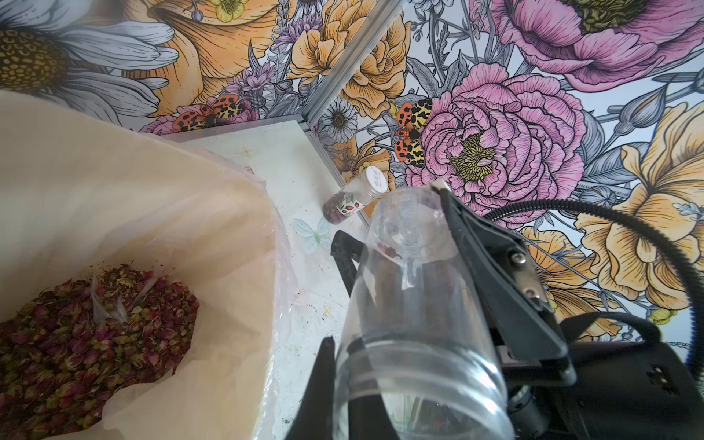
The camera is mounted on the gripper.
<question>Give me the range from the camera to the spot at (615, 364).</question>
<answer>14.7 cm</answer>
<question>Find the distance between the moldy dried flower tea at pixel (87, 334) and the camera.</question>
<answer>27.0 cm</answer>
<question>Does the camera see the spot at (382, 110) from a shorter distance than the spot at (67, 152)? (Y/N)</question>
<answer>N</answer>
<question>How far away does the spot at (490, 84) sit from the point where this was shot?</question>
<answer>50.6 cm</answer>
<question>What's the distance from my viewpoint to the spot at (517, 153)?</question>
<answer>52.0 cm</answer>
